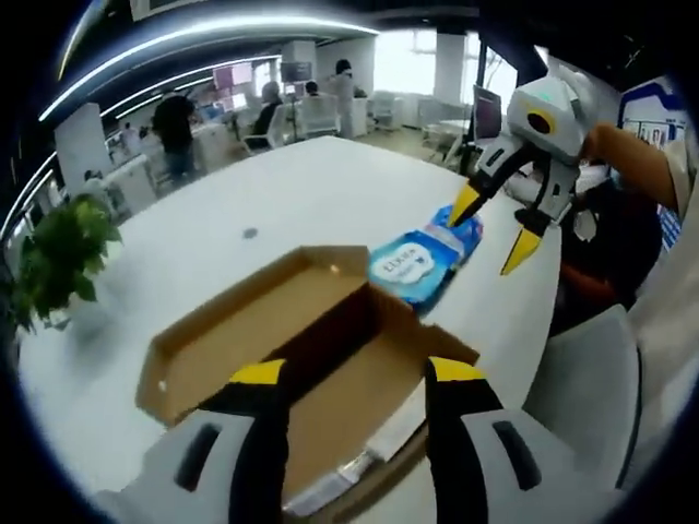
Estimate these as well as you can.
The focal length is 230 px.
What distance separates the blue soft pack @ <421, 262> from the camera? Roughly is fine. Answer in a sentence.
The camera sees the blue soft pack @ <421, 262> at a depth of 0.36 m.
Guess how far the white table @ <252, 197> is from the lens. Roughly is fine. Answer in a sentence.
The estimated depth of the white table @ <252, 197> from the camera is 0.61 m.
Need the farther of the point at <270, 108> and the shoe box @ <295, 338> from the camera. Answer in a sentence.
Of the point at <270, 108> and the shoe box @ <295, 338>, the one farther from the camera is the point at <270, 108>.
